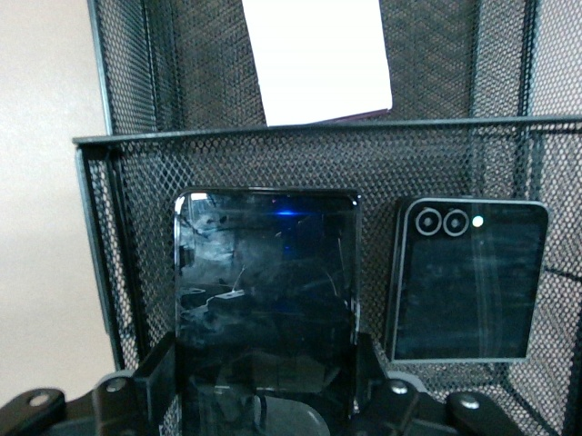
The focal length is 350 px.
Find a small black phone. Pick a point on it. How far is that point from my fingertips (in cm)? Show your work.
Where the fingertips would meet: at (270, 347), depth ≈ 16.4 cm
Small black phone: at (467, 254), depth ≈ 16.6 cm
Forward = object depth - fingertip depth = 16.6 - 16.4 = 0.2 cm
Right of the fingertips ≈ 9.4 cm
Down from the fingertips ≈ -4.3 cm
Straight-line distance = sqrt(forward^2 + right^2 + down^2) = sqrt(0.2^2 + 9.4^2 + (-4.3)^2) = 10.3 cm
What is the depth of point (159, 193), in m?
0.161
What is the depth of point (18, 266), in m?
0.285
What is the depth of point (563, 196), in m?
0.202
